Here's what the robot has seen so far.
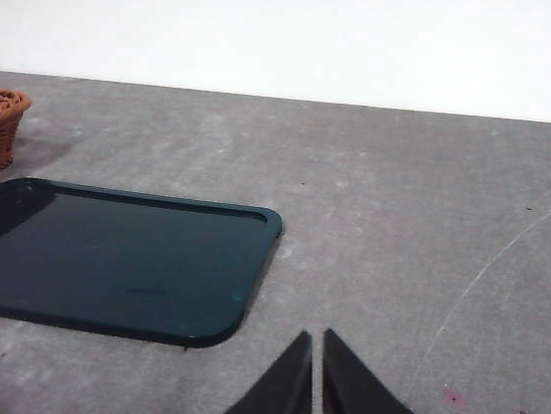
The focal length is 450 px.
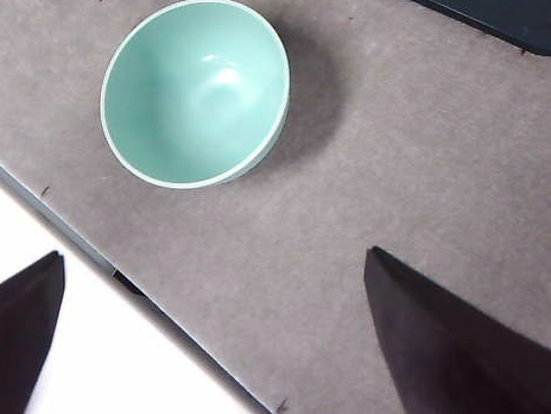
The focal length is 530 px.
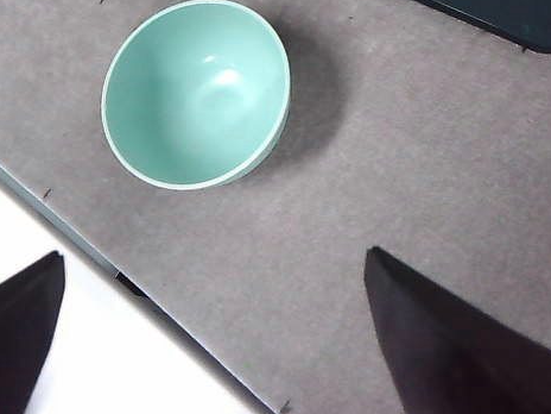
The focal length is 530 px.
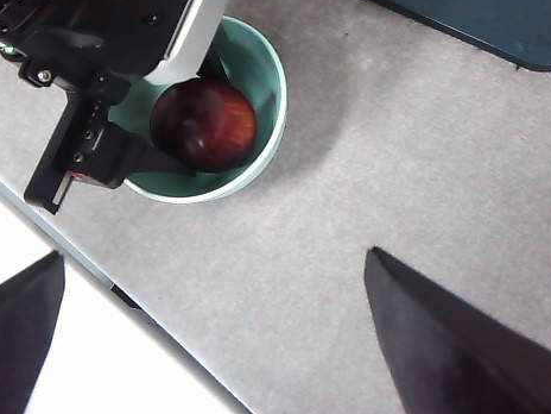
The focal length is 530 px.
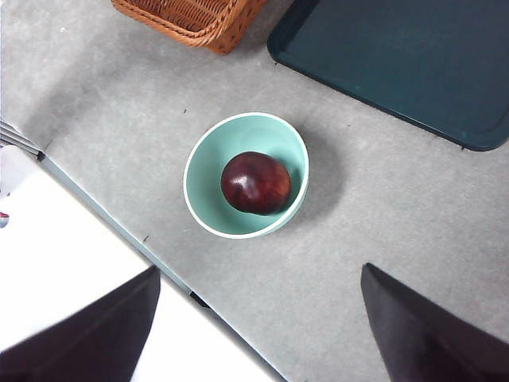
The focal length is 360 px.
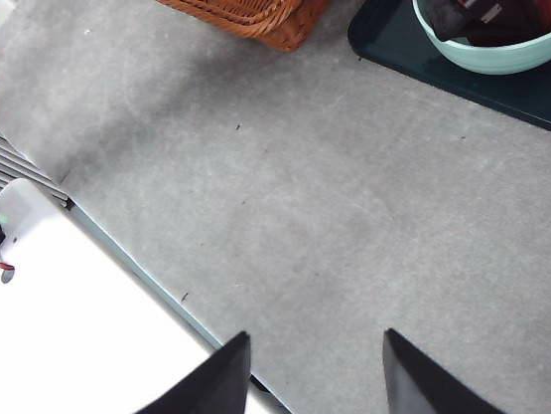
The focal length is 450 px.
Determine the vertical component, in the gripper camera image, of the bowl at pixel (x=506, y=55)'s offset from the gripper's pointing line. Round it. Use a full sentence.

On the wrist cam picture, the bowl at pixel (x=506, y=55) is away from where the fingers aim, vertically, by 8 centimetres up.

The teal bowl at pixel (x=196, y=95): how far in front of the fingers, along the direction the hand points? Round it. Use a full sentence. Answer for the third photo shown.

Along the gripper's pointing direction, the teal bowl at pixel (x=196, y=95) lies ahead of the fingertips by 25 centimetres.

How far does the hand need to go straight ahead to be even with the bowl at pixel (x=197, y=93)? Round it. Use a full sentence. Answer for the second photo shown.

Looking down the gripper's axis, the fingertips are behind the bowl at pixel (x=197, y=93) by 25 centimetres.

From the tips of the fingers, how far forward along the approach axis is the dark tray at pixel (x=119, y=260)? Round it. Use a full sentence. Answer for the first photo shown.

Along the gripper's pointing direction, the dark tray at pixel (x=119, y=260) lies ahead of the fingertips by 20 centimetres.

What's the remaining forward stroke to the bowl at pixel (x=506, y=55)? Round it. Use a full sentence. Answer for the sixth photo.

Along where the gripper points, the separation between its tips and the bowl at pixel (x=506, y=55) is 19 centimetres.

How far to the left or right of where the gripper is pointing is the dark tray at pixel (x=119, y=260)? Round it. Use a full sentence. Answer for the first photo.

I need to move sideways to line up with the dark tray at pixel (x=119, y=260), and the move is 15 centimetres left.

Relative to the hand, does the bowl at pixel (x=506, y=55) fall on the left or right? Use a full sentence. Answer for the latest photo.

To grasp the bowl at pixel (x=506, y=55), the jaws have to slide right.

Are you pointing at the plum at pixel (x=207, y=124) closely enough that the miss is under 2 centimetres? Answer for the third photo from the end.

no

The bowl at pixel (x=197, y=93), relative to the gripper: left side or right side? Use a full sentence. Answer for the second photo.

To line up with the bowl at pixel (x=197, y=93), the gripper must shift left.

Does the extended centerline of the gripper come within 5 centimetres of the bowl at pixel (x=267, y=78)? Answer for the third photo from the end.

yes

